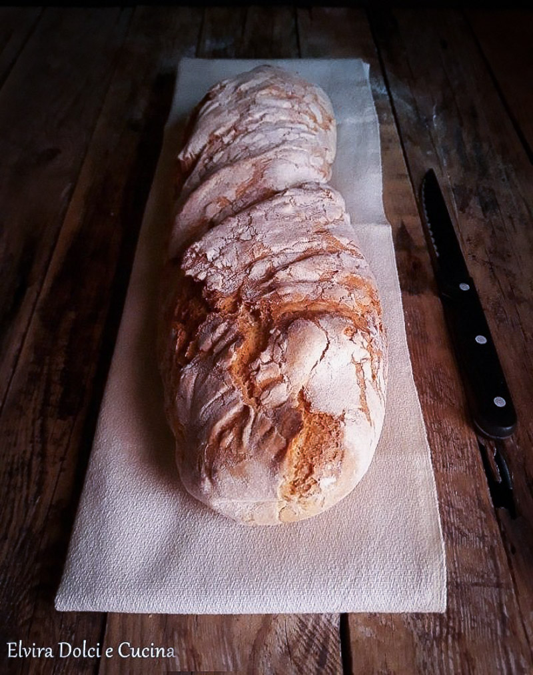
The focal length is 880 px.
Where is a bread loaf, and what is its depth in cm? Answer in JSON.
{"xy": [266, 309], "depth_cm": 62.7}
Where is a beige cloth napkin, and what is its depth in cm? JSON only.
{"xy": [205, 544], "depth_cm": 61.9}
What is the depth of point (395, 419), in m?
0.682
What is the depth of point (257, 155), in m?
0.749
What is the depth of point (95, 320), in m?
0.780
